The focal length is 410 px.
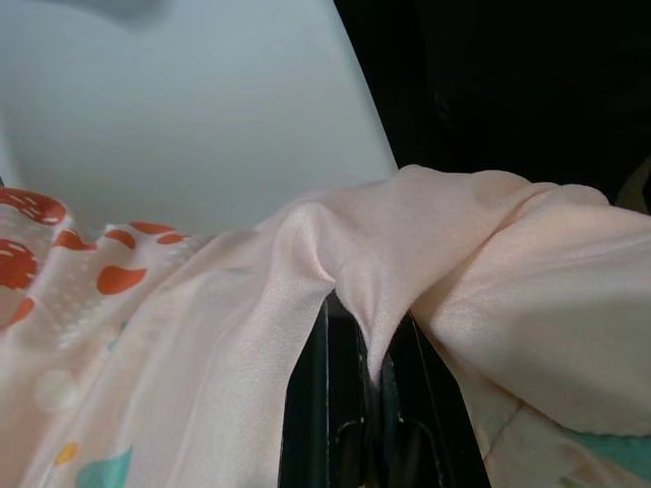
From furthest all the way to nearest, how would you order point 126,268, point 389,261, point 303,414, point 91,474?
point 126,268
point 91,474
point 389,261
point 303,414

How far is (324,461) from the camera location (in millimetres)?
62

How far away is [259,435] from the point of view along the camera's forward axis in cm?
9.1

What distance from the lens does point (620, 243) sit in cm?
9.3

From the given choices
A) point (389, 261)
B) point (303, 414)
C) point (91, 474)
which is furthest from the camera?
point (91, 474)

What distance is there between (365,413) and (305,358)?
0.048 ft

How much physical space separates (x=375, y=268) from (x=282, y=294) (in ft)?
0.11

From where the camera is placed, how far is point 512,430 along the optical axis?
9.0 centimetres

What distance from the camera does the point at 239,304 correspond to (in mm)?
139

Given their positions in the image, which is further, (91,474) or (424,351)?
(91,474)

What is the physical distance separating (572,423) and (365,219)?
0.07 m

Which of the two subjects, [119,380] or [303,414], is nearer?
[303,414]

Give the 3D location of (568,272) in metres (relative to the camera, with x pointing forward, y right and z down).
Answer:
(0.091, 0.054, 0.008)

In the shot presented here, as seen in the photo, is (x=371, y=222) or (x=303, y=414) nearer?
(x=303, y=414)

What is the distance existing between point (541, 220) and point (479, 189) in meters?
0.02

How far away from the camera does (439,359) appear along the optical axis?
0.08 meters

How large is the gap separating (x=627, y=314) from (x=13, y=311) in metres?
0.20

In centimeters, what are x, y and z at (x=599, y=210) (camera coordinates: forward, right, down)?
(10.0, 6.7, -0.7)

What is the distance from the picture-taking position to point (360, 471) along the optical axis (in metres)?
0.07

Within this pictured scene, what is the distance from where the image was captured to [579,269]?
91mm

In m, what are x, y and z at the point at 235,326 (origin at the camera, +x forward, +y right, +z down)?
(0.123, -0.027, 0.026)

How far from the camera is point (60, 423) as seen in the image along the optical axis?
14.1 cm

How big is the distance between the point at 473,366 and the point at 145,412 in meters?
0.10
